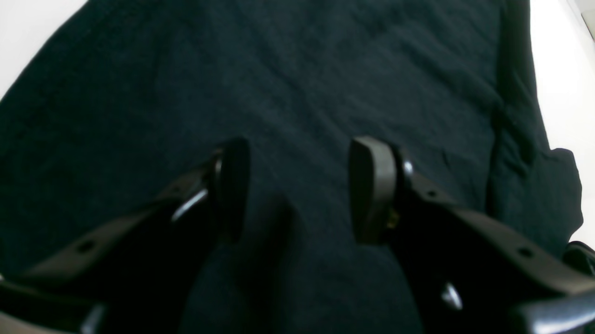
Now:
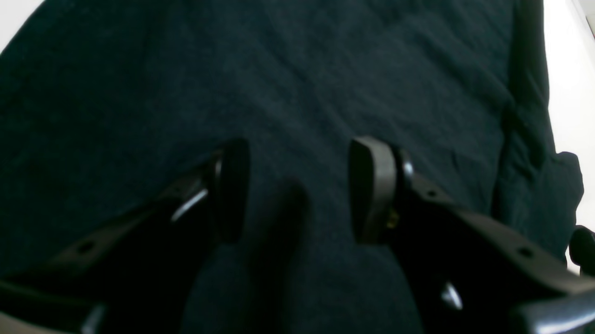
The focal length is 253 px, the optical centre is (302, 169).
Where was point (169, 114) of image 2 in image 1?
[176, 123]
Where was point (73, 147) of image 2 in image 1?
[93, 154]
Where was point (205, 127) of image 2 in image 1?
[208, 134]
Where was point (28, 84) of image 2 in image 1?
[55, 101]
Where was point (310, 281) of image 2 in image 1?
[308, 274]
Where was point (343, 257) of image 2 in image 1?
[339, 251]
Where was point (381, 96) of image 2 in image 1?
[370, 101]
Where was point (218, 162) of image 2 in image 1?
[218, 161]
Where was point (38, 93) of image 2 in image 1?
[63, 109]
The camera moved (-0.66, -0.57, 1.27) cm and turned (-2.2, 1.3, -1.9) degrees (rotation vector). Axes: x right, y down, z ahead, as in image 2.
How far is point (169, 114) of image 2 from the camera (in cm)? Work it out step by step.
In image 1: (176, 123)
Lens distortion: small
With the camera's turn undone = (176, 123) rotated by (2.2, -1.3, 1.9) degrees = (169, 108)
Disparity in y = 108 − 114 = -6 px, too small to triangulate
Estimated depth ≈ 11.9 cm
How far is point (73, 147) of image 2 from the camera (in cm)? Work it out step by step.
In image 1: (93, 154)
Lens distortion: small
With the camera's turn undone = (93, 154) rotated by (2.2, -1.3, 1.9) degrees = (83, 137)
Disparity in x = 83 − 73 = 10 px
Pixels from centre = 83 − 302 = -219 px
Depth = (focal length × move right − pixels from centre × move ahead) / disparity = (253 × (-0.66) − (-219) × 1.27) / 10 = (-166.98 − (-278.13)) / 10 = 111.15 / 10 = 11.1 cm
